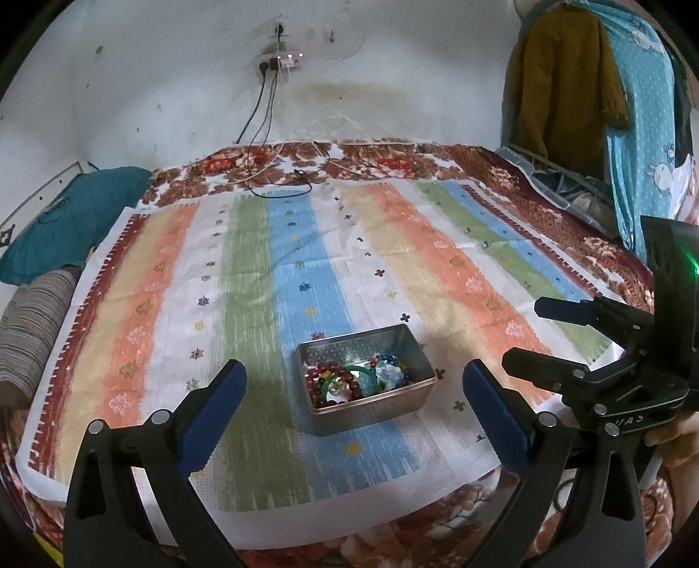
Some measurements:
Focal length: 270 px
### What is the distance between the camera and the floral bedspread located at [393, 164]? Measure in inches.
38.2 in, roughly.

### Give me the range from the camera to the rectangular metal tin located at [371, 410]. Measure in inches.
Estimated at 10.5 in.

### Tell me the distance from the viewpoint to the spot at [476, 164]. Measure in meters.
Estimated at 1.054 m.

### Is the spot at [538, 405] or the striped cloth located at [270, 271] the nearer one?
Pretty sure it's the spot at [538, 405].

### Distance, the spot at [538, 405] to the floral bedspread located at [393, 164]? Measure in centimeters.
Looks like 94.8 cm.

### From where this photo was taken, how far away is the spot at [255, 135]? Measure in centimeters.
90.7 cm from the camera.

